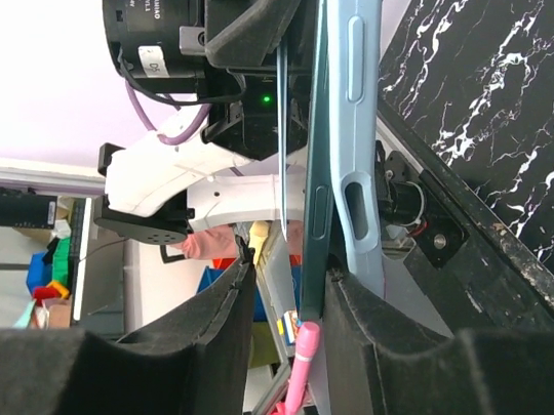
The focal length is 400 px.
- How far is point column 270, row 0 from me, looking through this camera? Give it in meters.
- 0.104 meters.
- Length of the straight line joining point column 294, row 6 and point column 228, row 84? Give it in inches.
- 7.2 inches.
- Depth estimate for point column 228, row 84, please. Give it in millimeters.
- 279 millimeters.
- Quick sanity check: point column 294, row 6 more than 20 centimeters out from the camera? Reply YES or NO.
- NO.
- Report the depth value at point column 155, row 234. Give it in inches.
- 19.5 inches.
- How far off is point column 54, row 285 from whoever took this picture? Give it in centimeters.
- 251.0 centimeters.
